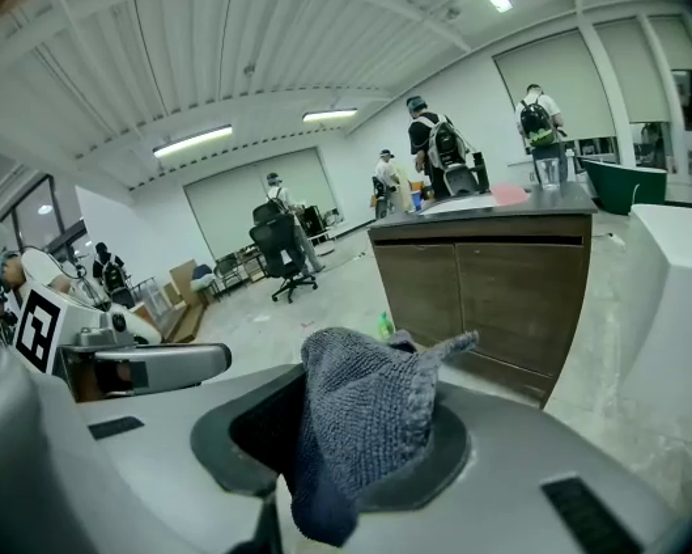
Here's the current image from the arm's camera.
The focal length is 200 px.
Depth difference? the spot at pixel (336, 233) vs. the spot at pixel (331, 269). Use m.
2.17
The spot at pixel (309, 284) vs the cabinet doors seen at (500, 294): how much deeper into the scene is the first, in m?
2.15
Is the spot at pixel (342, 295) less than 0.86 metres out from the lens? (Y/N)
N
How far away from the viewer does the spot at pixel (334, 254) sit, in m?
3.72
